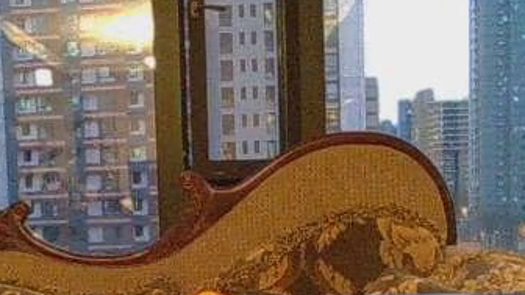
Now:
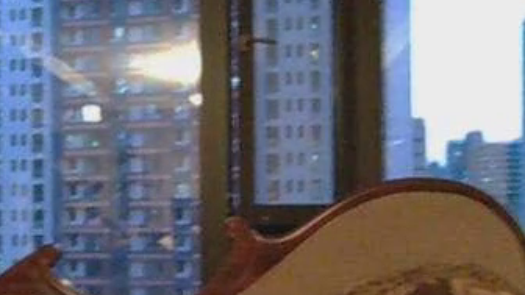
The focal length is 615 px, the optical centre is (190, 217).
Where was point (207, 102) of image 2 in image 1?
[160, 64]
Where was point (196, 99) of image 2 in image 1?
[149, 61]
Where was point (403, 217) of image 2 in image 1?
[338, 167]
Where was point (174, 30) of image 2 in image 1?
out of view
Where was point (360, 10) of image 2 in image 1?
out of view
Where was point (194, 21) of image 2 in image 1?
out of view
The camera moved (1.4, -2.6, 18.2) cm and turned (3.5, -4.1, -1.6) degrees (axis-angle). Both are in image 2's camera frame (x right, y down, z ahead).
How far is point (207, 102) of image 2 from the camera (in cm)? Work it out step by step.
In image 1: (160, 64)
Lens distortion: small
With the camera's turn undone = (160, 64) rotated by (-3.5, 4.1, 1.6) degrees = (208, 103)
Shift in x = 208 - 207 = 1 px, too small to triangulate
Estimated depth ≈ 245.9 cm
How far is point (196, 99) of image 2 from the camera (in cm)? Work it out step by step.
In image 1: (149, 61)
Lens distortion: small
With the camera's turn undone = (149, 61) rotated by (-3.5, 4.1, 1.6) degrees = (197, 100)
Shift in x = 197 - 196 = 1 px, too small to triangulate
Estimated depth ≈ 248.0 cm
